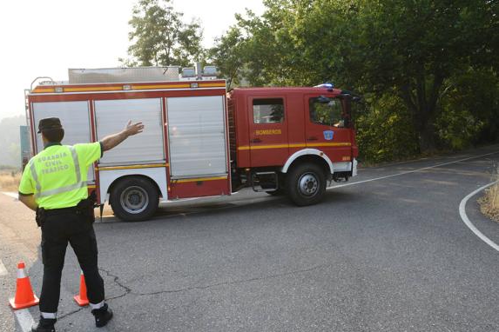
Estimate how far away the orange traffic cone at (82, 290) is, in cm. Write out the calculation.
Endpoints: (81, 272), (87, 305)
Physical span ~ 34.4 cm
Span in pixels = sqrt((87 - 81)**2 + (305 - 272)**2) = 34 px
Focal length ~ 460 px
Depth = focal length * physical span / span in pixels = 460 * 34.4 / 34 = 465.4 cm
